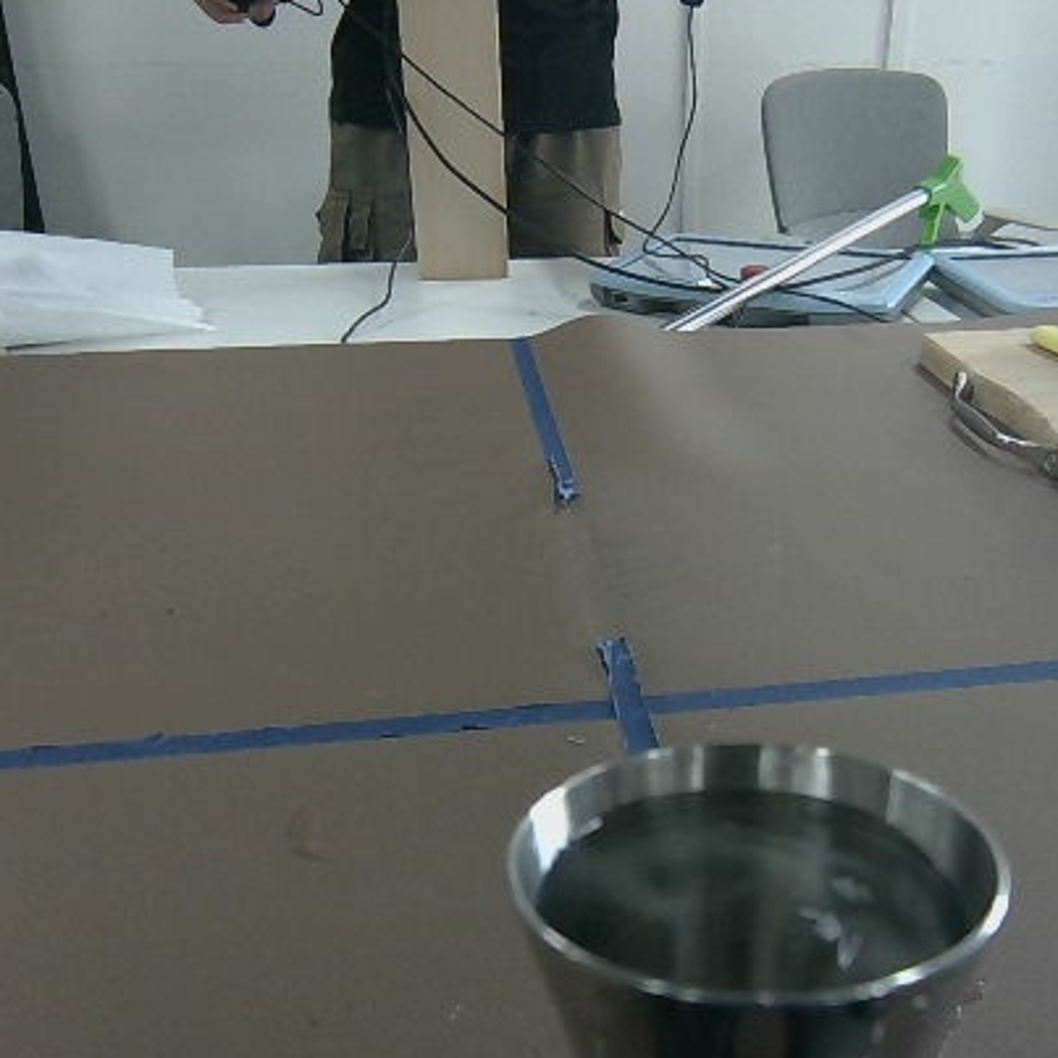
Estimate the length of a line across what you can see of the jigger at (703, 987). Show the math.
Real size: about 5.9 cm
Edges: (550, 987), (970, 987)
Size in pixels = 970 - 550 = 420 px
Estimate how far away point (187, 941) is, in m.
0.28
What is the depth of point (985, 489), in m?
0.52
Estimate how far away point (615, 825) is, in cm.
20.1
